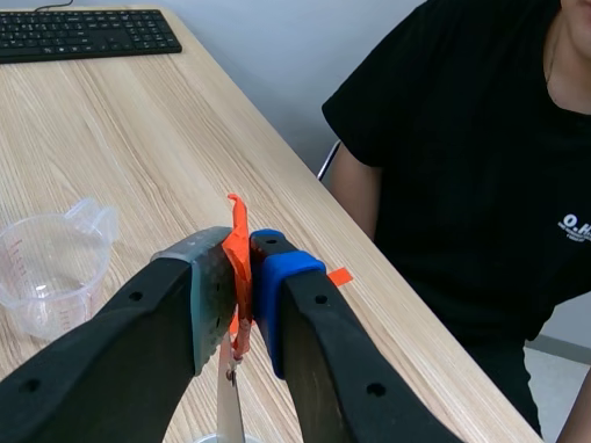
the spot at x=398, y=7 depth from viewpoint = 32.8 inches
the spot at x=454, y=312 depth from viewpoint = 27.5 inches
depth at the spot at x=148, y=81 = 27.8 inches
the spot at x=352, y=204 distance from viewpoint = 29.5 inches
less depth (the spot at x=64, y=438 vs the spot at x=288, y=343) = the spot at x=64, y=438
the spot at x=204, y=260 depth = 4.2 inches
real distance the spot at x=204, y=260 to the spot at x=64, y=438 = 2.0 inches
